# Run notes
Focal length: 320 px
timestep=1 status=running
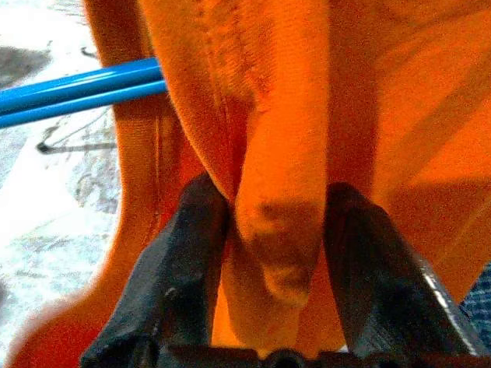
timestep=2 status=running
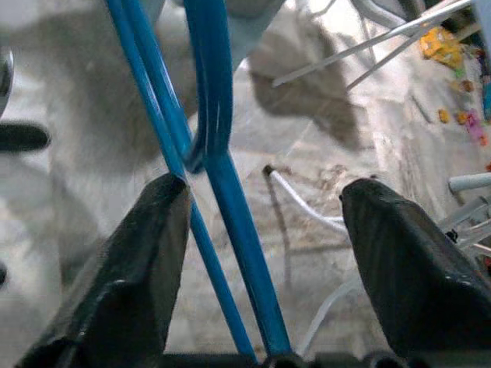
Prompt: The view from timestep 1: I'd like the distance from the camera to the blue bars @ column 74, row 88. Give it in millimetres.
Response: 78 millimeters.

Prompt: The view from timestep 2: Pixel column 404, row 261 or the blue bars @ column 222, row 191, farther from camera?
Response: The blue bars @ column 222, row 191.

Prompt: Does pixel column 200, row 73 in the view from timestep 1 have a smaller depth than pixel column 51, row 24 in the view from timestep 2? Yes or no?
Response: Yes.

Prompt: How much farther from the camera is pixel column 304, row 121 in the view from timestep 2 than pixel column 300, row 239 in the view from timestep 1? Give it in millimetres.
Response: 1091 millimeters.

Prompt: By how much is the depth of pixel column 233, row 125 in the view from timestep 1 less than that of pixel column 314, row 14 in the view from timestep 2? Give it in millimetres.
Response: 1277 millimeters.

